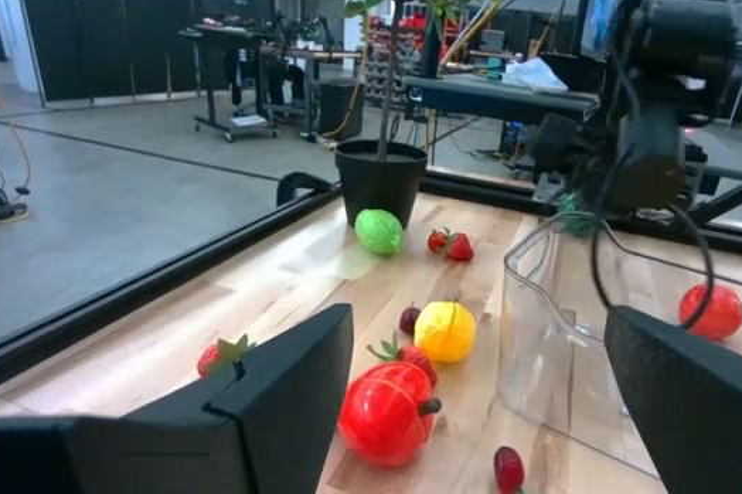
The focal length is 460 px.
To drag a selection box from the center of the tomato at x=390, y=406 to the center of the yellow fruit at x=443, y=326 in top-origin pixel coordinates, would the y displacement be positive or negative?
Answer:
negative
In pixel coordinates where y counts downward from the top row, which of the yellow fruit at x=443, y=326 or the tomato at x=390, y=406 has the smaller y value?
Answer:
the yellow fruit
